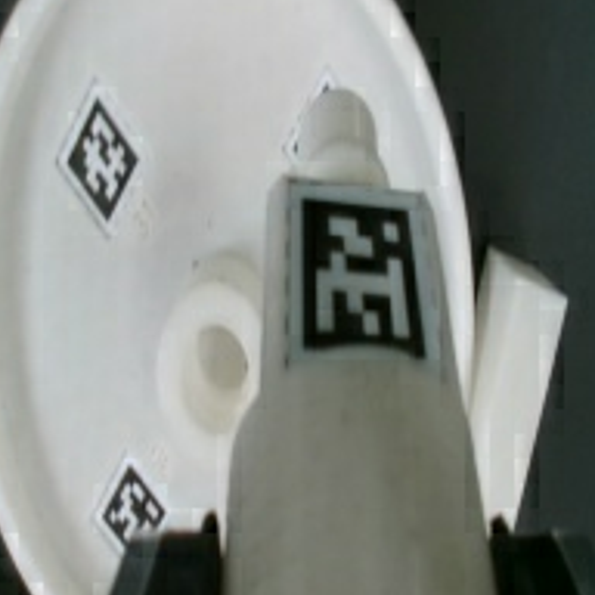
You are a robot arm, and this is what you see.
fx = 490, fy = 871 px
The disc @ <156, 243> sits 198 millimetres from the camera.
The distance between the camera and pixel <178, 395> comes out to 198 millimetres.
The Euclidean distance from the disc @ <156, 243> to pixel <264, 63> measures 59 millimetres.
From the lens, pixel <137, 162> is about 193 millimetres away.
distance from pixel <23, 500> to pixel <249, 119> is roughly 124 millimetres
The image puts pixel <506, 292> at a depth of 183 millimetres.
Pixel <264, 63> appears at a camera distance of 189 millimetres.
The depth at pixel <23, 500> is 201 millimetres.
